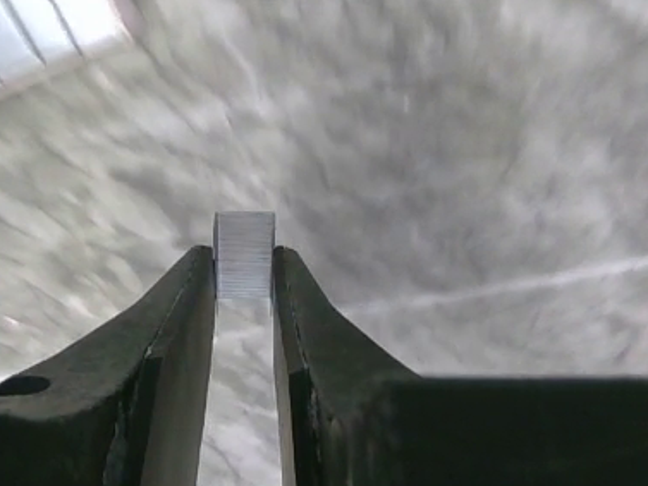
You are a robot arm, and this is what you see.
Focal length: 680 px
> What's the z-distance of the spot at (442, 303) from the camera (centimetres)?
Depth: 21.4 centimetres.
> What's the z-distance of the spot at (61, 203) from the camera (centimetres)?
Depth: 18.7 centimetres.
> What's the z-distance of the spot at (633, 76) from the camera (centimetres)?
Depth: 17.6 centimetres.
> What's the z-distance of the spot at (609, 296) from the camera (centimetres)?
Depth: 21.7 centimetres.
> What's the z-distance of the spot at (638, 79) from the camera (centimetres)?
Depth: 17.7 centimetres.
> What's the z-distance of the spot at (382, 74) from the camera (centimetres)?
Depth: 17.1 centimetres.
